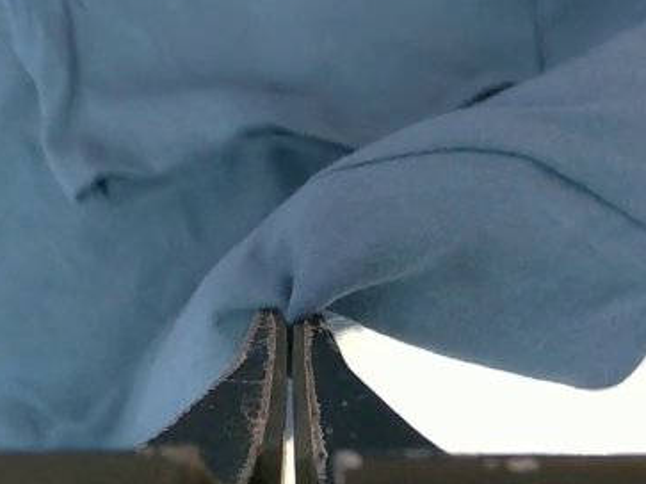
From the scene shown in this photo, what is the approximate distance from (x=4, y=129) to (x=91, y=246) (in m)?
0.056

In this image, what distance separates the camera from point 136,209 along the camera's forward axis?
253 millimetres

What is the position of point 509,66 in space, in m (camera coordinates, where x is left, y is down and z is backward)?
(-0.065, -0.061, -0.242)

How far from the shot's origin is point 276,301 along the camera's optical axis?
0.480ft

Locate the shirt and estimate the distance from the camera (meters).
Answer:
(269, 32), 0.248 meters

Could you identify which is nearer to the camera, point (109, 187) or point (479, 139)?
point (479, 139)

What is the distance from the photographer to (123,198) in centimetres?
25.4

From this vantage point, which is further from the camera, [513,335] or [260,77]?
[260,77]

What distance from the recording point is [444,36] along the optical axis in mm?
243

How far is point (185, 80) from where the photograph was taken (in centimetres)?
25.1

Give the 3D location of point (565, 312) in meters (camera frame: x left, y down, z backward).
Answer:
(-0.068, 0.020, -0.196)

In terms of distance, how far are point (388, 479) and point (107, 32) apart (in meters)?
0.252

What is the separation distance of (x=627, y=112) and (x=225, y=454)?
158mm

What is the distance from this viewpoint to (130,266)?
25.4 cm

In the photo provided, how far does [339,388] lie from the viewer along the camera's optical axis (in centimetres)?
9.9

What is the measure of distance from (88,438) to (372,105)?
0.159 meters

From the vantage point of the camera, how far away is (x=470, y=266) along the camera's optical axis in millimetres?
179

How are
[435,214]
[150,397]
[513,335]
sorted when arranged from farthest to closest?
1. [150,397]
2. [513,335]
3. [435,214]
